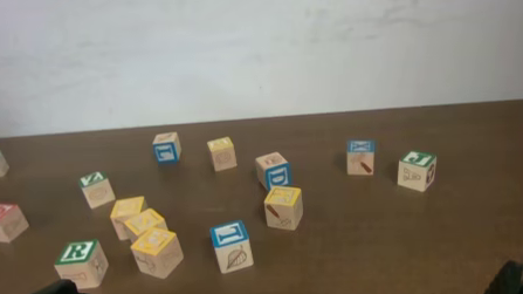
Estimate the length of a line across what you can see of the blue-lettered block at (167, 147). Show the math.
Actual span ~ 4.2 cm
Opposite edges: (167, 132), (167, 162)
Apparent span = 162 - 132 = 30 px
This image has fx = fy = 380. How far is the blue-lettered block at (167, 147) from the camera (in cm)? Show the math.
Distance = focal length * actual span / apparent span = 380 * 4.2 / 30 = 53.2 cm
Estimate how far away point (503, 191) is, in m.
0.40
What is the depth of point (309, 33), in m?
0.57
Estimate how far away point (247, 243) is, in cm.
33.4
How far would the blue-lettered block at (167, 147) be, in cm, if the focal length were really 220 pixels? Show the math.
Distance = focal length * actual span / apparent span = 220 * 4.2 / 30 = 30.8 cm
